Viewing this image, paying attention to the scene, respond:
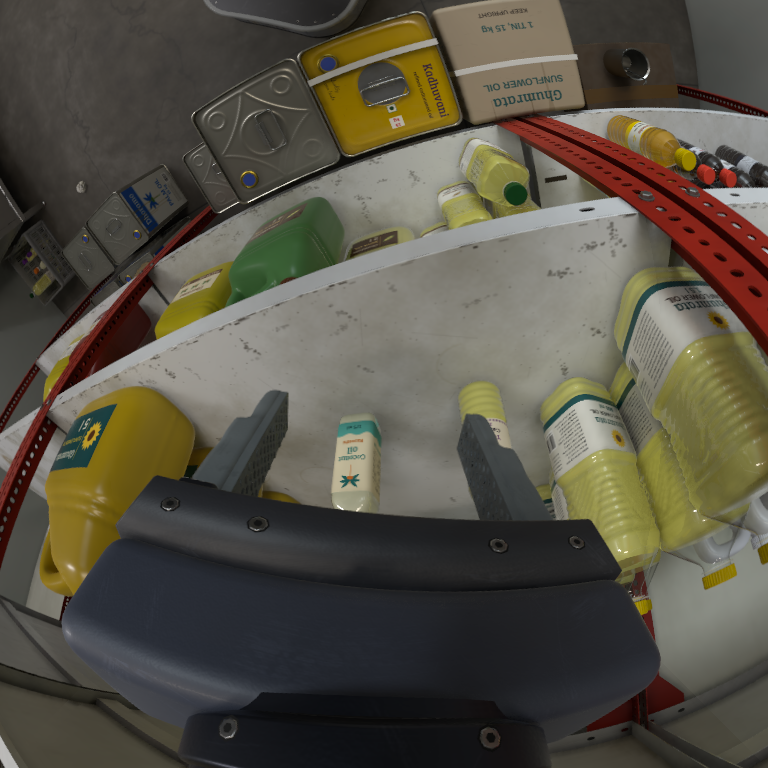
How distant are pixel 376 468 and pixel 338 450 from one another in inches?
1.72

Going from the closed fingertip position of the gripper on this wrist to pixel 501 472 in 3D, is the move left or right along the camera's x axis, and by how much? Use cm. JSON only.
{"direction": "right", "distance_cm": 4.5}

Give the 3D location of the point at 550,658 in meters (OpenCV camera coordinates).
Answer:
(0.027, 0.045, 0.041)

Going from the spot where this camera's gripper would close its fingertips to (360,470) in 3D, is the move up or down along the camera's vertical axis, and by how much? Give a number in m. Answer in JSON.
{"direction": "down", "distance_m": 0.067}

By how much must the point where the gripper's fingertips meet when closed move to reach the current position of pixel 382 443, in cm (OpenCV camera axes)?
(0.2, 5.7, 27.9)

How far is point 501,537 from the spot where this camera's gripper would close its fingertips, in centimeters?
9.8

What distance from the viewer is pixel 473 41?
1.272 feet

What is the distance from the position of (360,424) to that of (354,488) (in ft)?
0.247

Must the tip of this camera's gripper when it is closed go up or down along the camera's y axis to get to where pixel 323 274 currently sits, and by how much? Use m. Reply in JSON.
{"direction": "up", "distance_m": 0.110}

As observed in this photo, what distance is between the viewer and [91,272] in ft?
3.547

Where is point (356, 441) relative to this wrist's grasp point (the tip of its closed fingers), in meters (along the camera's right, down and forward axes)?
(-0.025, 0.042, 0.203)

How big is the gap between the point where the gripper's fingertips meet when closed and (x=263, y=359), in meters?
0.211

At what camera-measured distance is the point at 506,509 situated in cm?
10.1

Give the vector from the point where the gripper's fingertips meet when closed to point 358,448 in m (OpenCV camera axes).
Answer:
(-0.022, 0.048, 0.196)

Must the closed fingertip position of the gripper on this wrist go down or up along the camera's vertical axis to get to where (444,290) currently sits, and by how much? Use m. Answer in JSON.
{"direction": "up", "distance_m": 0.092}

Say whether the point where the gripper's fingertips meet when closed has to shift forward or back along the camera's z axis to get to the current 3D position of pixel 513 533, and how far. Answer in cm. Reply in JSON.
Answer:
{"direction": "back", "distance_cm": 9.1}

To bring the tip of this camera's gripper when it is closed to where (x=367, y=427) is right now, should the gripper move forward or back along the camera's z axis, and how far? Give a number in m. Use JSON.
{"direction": "forward", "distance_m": 0.212}

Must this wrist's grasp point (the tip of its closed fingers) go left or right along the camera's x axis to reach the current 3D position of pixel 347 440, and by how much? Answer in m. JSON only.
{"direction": "left", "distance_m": 0.034}

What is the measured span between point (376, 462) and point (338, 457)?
1.57 inches

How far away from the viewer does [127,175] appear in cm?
108.2
